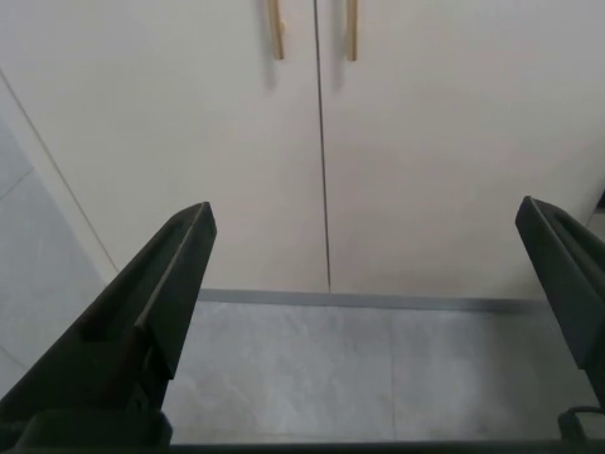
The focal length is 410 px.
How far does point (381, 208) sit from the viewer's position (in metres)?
0.60

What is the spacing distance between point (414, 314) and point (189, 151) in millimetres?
525

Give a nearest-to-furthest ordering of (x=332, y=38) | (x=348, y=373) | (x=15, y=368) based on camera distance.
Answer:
(x=332, y=38)
(x=15, y=368)
(x=348, y=373)

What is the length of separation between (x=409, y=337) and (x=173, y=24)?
25.16 inches

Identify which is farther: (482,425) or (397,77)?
(482,425)

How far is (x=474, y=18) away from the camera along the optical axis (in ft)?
1.35

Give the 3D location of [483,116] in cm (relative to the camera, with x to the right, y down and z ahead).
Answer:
(22.4, -13.7, 48.6)

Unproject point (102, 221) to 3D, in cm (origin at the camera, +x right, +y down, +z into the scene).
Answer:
(-31.5, -0.9, 67.2)

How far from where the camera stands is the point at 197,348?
2.613 feet

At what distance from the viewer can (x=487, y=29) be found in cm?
41.9

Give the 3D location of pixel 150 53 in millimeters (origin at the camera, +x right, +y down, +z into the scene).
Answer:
(-171, -197, 478)

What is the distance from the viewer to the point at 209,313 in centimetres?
84.4

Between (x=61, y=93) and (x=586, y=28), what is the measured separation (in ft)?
2.02

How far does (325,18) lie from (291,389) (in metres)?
0.59

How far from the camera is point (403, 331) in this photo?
78.2 cm

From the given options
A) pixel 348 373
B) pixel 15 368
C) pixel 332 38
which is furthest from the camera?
pixel 348 373

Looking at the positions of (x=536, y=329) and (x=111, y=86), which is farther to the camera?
(x=536, y=329)

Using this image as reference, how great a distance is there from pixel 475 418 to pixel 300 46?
64.4 centimetres

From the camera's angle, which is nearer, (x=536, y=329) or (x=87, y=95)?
(x=87, y=95)

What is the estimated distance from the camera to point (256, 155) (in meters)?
0.56

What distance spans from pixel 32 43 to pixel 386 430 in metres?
0.73

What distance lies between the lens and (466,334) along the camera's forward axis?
30.09 inches

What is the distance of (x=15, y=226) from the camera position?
0.59 m
